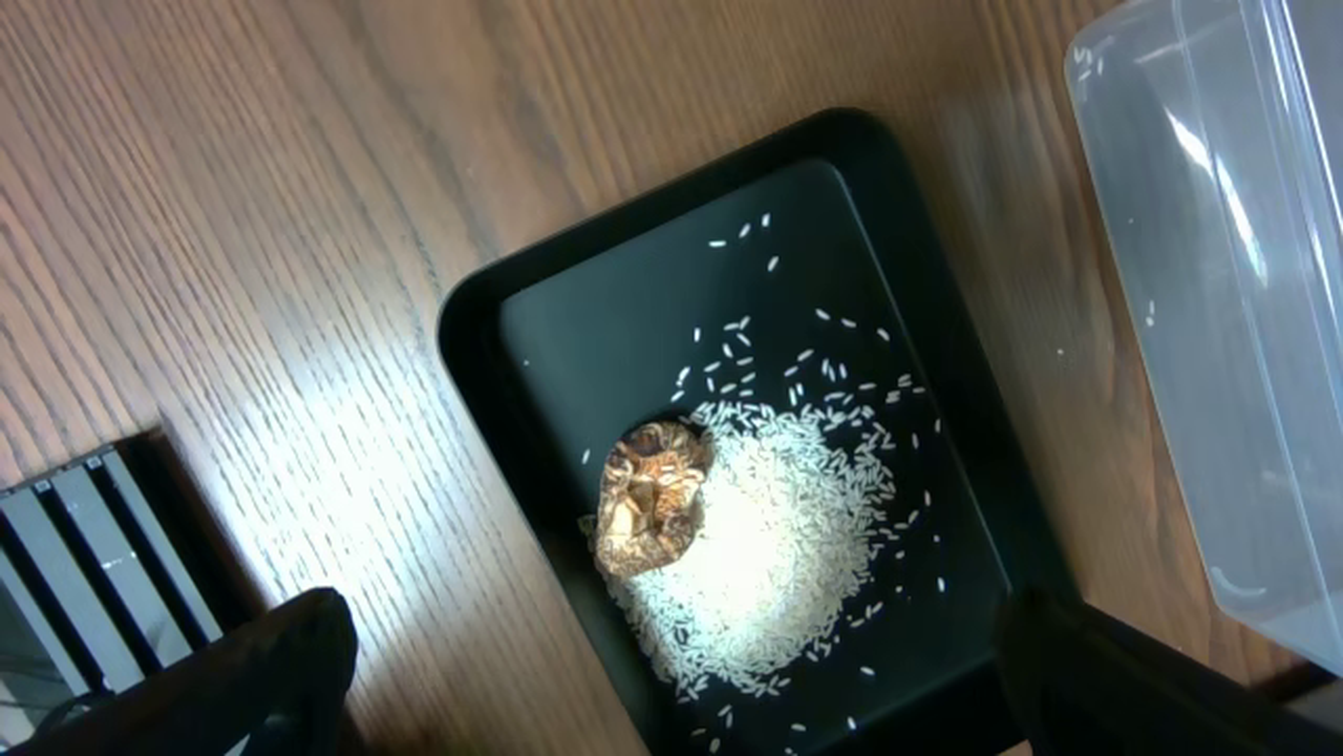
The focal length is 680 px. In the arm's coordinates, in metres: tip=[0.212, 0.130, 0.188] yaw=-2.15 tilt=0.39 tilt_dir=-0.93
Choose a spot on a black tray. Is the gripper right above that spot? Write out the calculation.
Black tray: at (567, 345)
Going straight down, the gripper lands at: (608, 416)
Offset right in the image: about -0.016 m
Offset up in the image: about 0.030 m
Image right, in the arm's axes = (cos(yaw), sin(yaw)) = (cos(-2.15), sin(-2.15)) = (-0.547, -0.837)
Image up, in the arm's axes = (-sin(yaw), cos(yaw)) = (0.837, -0.547)
Move = offset right * image right + offset up * image up = -0.016 * (-0.547, -0.837) + 0.030 * (0.837, -0.547) = (0.034, -0.003) m
Target = tip + move = (0.212, 0.130) + (0.034, -0.003) = (0.246, 0.127) m
Distance to move = sqrt(0.034^2 + (-0.003)^2) = 0.034 m
Lined up (within 0.02 m)? 0.034 >= 0.02, so no
